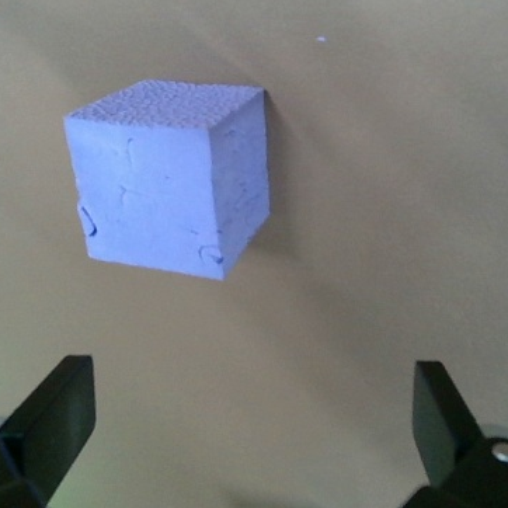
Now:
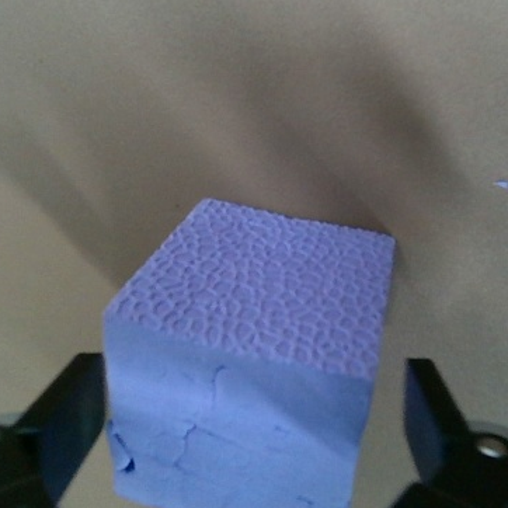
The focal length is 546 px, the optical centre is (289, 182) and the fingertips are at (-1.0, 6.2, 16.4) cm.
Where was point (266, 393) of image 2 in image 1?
[156, 153]
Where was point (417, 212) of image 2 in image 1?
[275, 69]
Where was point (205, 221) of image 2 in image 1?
[140, 87]
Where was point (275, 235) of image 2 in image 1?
[183, 90]
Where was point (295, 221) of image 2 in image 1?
[200, 85]
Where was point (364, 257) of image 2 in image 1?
[235, 95]
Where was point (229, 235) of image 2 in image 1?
[153, 91]
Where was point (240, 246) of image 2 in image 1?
[158, 94]
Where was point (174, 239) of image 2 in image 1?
[116, 93]
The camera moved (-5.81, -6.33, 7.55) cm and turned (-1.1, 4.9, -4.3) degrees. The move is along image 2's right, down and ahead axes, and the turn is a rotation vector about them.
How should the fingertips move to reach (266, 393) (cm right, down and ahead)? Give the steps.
Same point in image 1: (156, 153)
Lens distortion: small
Corrected for the turn = (156, 153) rotated by (1.1, -4.9, 4.3) degrees = (108, 130)
Disparity in y = 130 − 393 = -263 px
Pixels from centre = 130 − 182 = -52 px
Depth = (focal length × move down − pixels from centre × move ahead) ÷ disparity = (546 × (-6.33) − (-52) × 7.55) ÷ (-263) = (-3456.18 − (-392.6)) ÷ (-263) = -3063.58 ÷ (-263) = 11.6 cm
Right of the camera = (x − centre x) × depth ÷ focal length = (266 − 289) × 11.6 ÷ 546 = -0.5 cm
Down from the camera = (y − centre y) × depth ÷ focal length = (393 − 182) × 11.6 ÷ 546 = 4.5 cm
Offset = (right, down, depth) − fingertips = (-0.5, 4.5, 11.6) − (-1.0, 6.2, 16.4) = (0.5, -1.7, -4.8) cm
Between the fingers? no
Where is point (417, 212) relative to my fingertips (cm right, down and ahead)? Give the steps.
Same point in image 1: (275, 69)
Lens distortion: small
Corrected for the turn = (275, 69) rotated by (1.1, -4.9, 4.3) degrees = (237, 55)
Disparity in x = 237 − 417 = -180 px
Pixels from centre = 237 − 289 = -52 px
Depth = (focal length × move right − pixels from centre × move ahead) ÷ disparity = (546 × (-5.81) − (-52) × 7.55) ÷ (-180) = (-3172.26 − (-392.6)) ÷ (-180) = -2779.66 ÷ (-180) = 15.4 cm
Right of the camera = (x − centre x) × depth ÷ focal length = (417 − 289) × 15.4 ÷ 546 = 3.6 cm
Down from the camera = (y − centre y) × depth ÷ focal length = (212 − 182) × 15.4 ÷ 546 = 0.8 cm
Offset = (right, down, depth) − fingertips = (3.6, 0.8, 15.4) − (-1.0, 6.2, 16.4) = (4.6, -5.4, -1.0) cm
Between the fingers? no
